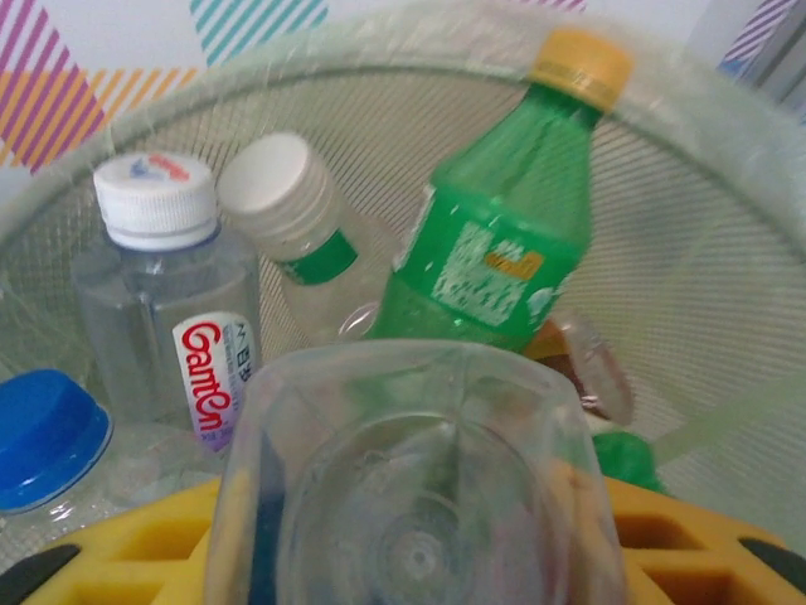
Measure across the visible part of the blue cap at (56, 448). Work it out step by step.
Real size ≈ 3.1 cm
Edge pixels: (56, 371), (56, 495)
Size in pixels = 495 − 371 = 124 px
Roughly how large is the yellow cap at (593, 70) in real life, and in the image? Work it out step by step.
Real size ≈ 2.9 cm
Edge pixels: (542, 48), (625, 84)
Size in pixels = √((625 − 542)² + (84 − 48)²) = 90 px
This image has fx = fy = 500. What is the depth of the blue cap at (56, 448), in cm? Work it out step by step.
Depth = focal length × real size ÷ size in pixels = 500 × 3.1 ÷ 124 = 12.5 cm
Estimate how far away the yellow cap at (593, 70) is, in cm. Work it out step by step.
Depth = focal length × real size ÷ size in pixels = 500 × 2.9 ÷ 90 = 16.1 cm
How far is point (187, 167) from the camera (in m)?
0.15
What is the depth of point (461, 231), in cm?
15.5
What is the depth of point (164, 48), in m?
0.33
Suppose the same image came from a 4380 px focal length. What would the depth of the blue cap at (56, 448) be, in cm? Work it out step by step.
Depth = focal length × real size ÷ size in pixels = 4380 × 3.1 ÷ 124 = 109.5 cm
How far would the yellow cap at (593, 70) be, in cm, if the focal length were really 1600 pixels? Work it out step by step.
Depth = focal length × real size ÷ size in pixels = 1600 × 2.9 ÷ 90 = 51.6 cm
